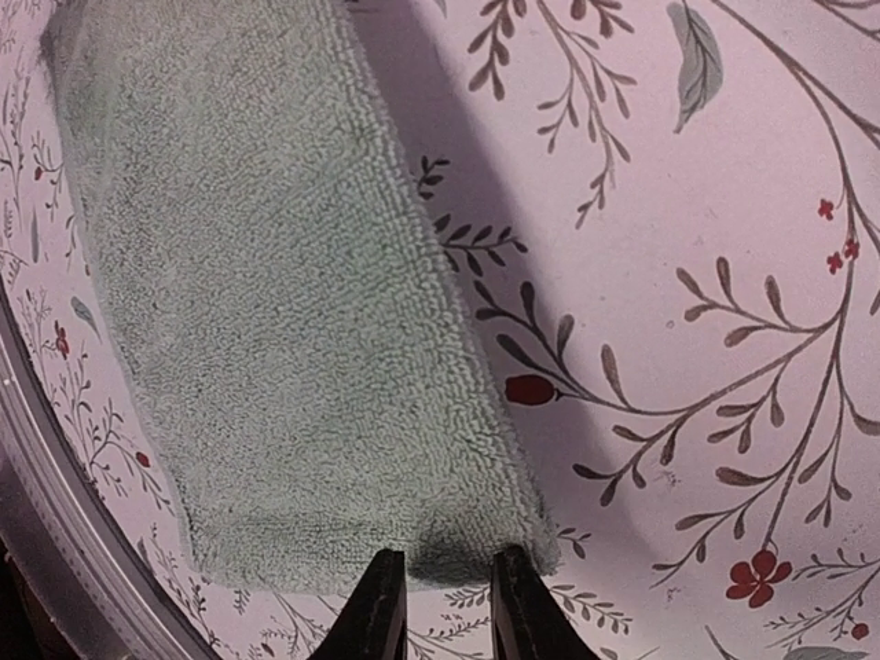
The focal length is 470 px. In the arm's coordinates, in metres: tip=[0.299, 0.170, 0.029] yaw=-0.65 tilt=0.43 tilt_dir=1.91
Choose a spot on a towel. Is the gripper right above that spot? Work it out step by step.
Towel: at (325, 422)
Where the gripper would land: (469, 530)
Offset right in the picture ≈ -0.037 m
Offset up in the picture ≈ 0.024 m
Picture right, in the arm's axes = (cos(yaw), sin(yaw)) = (cos(-0.65), sin(-0.65)) = (0.796, -0.605)
Picture up, in the arm's axes = (-sin(yaw), cos(yaw)) = (0.605, 0.796)
Move = offset right × picture right + offset up × picture up = -0.037 × (0.796, -0.605) + 0.024 × (0.605, 0.796) = (-0.015, 0.041) m
Target = tip + move = (0.299, 0.170) + (-0.015, 0.041) = (0.284, 0.211) m
Length of the move = √((-0.015)² + 0.041²) = 0.044 m
Lined up (within 0.02 m)? 0.044 ≥ 0.02, so no
